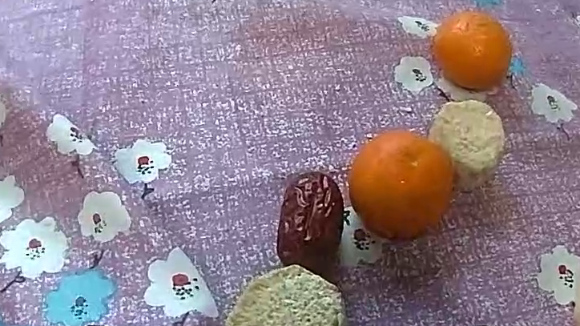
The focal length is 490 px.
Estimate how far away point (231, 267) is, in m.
0.156
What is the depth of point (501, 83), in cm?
19.4
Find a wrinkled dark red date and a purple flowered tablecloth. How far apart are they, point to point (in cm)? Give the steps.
Wrinkled dark red date: at (311, 213), depth ≈ 14.6 cm
Purple flowered tablecloth: at (130, 41), depth ≈ 19.9 cm
Difference across the image ≈ 10.5 cm
Depth difference = 19.9 - 14.6 = 5.3 cm
Distance = √(difference across the image² + depth difference²) = √(10.5² + 5.3²) = 11.8 cm
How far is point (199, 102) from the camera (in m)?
0.187
